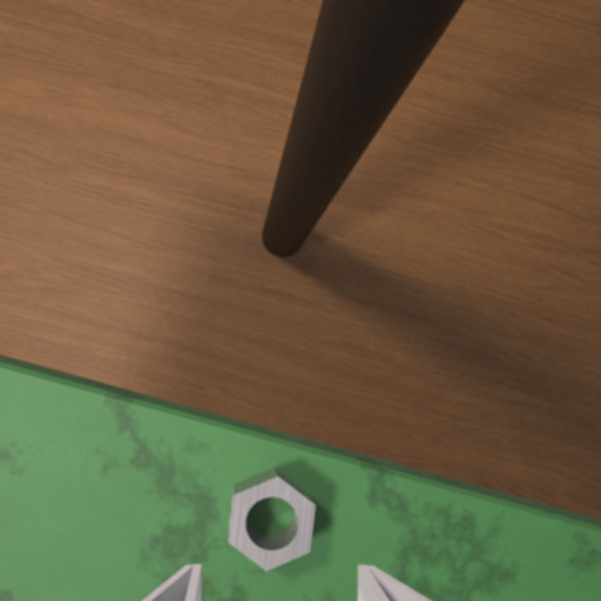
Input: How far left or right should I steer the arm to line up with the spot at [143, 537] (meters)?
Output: left 0.05
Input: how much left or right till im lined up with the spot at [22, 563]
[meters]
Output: left 0.10
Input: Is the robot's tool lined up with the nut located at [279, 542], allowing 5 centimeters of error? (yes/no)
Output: Yes.
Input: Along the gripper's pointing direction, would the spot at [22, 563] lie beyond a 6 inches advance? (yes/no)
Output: No.
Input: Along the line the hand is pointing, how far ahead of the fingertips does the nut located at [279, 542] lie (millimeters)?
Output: 88
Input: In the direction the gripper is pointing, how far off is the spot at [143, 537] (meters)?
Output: 0.10
